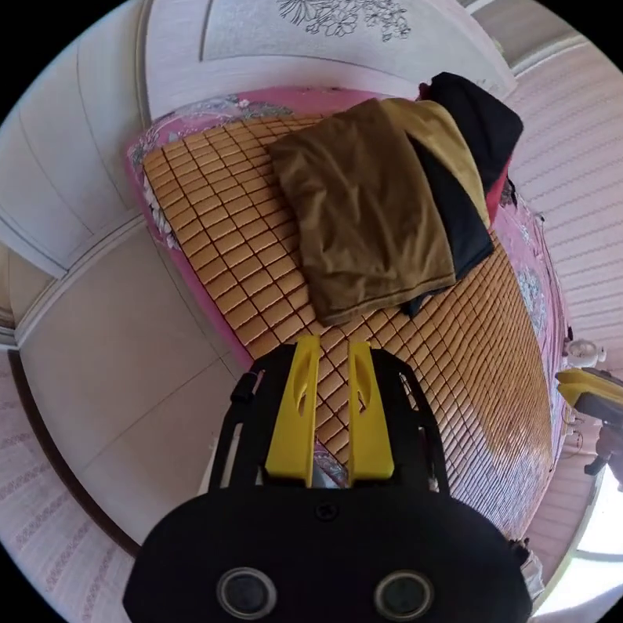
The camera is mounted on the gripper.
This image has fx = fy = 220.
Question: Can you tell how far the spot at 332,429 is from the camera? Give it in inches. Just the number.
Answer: 10.5

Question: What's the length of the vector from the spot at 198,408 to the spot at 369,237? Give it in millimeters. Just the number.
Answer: 730

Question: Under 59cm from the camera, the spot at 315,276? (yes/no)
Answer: yes

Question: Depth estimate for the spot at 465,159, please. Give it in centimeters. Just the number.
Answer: 25.4

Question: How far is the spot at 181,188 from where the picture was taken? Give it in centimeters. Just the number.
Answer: 27.8

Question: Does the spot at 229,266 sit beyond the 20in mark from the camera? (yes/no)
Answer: no

